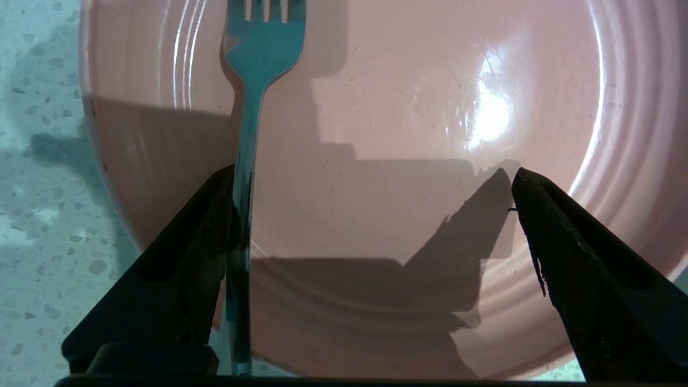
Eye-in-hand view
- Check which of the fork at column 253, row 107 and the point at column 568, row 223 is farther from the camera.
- the fork at column 253, row 107
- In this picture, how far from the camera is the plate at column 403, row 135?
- 12.4 centimeters
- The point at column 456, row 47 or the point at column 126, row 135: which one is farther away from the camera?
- the point at column 456, row 47
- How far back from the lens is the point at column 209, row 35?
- 10.7 centimeters
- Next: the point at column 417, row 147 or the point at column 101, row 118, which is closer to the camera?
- the point at column 101, row 118
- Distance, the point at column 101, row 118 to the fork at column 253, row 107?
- 4.1 centimeters
